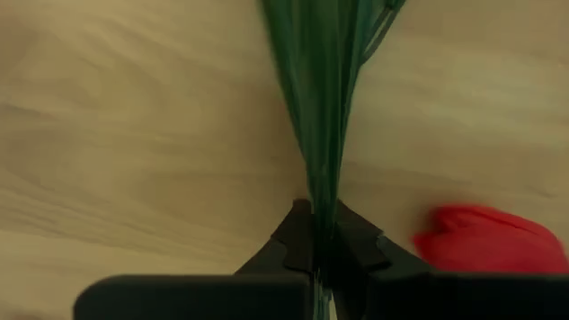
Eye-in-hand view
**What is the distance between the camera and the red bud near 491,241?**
Approximately 9.8 cm.

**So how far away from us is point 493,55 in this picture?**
Around 9.8 cm.

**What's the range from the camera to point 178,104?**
It's roughly 10.5 cm from the lens.

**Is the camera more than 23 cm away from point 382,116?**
no

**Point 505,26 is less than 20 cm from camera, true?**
yes

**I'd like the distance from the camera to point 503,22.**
That's 9.6 cm.

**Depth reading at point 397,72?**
10.0 cm from the camera.

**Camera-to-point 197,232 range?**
Estimated at 11.5 cm.

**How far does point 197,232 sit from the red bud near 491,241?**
About 10.6 cm.

